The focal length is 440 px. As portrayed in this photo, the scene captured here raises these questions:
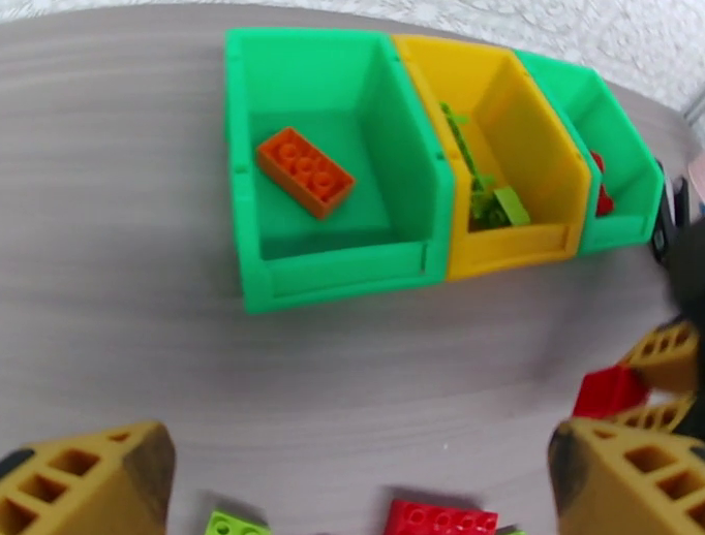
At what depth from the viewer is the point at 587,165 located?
0.900 feet

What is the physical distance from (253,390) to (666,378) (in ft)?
0.789

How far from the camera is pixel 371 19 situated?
42.6 cm

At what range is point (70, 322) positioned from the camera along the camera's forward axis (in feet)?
0.729

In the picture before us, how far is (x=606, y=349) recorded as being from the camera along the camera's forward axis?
1.016ft

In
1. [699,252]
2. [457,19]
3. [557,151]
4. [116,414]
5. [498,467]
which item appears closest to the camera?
[699,252]

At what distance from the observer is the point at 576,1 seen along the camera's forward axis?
42.4cm

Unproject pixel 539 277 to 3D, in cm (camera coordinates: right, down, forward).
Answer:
(14.9, 0.9, 32.2)

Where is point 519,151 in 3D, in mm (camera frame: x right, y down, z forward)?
(140, -96, 331)

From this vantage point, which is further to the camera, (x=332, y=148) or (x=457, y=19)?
(x=457, y=19)

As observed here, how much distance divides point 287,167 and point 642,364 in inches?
10.15

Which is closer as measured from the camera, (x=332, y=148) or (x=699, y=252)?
(x=699, y=252)

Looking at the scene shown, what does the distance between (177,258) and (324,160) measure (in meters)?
0.119

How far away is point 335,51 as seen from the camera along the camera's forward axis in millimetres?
282

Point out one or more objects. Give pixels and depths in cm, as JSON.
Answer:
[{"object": "yellow bin", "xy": [510, 249], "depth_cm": 27.3}]

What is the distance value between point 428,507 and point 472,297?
0.492ft

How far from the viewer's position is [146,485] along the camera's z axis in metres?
0.078

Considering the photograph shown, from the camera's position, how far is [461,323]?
0.946ft
